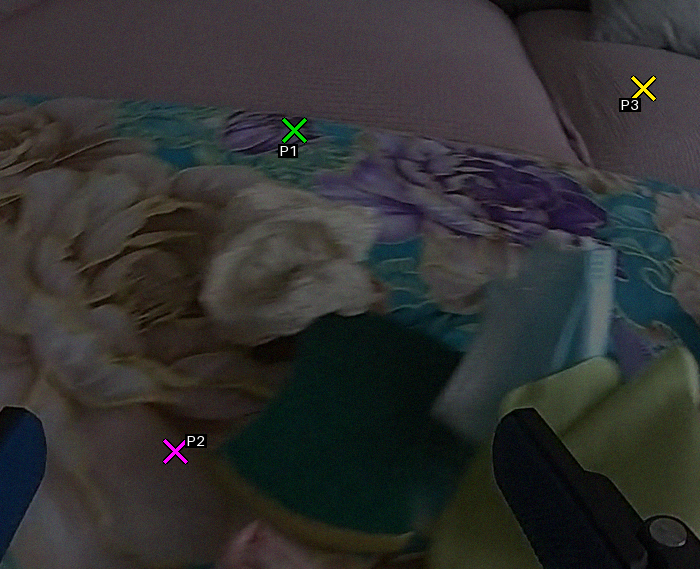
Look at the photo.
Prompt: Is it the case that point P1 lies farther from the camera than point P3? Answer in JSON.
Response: {"estimate": false}

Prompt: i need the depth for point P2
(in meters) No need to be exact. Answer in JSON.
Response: {"estimate_m": 0.22}

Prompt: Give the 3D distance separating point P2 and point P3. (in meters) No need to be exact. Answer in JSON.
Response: {"estimate_m": 0.62}

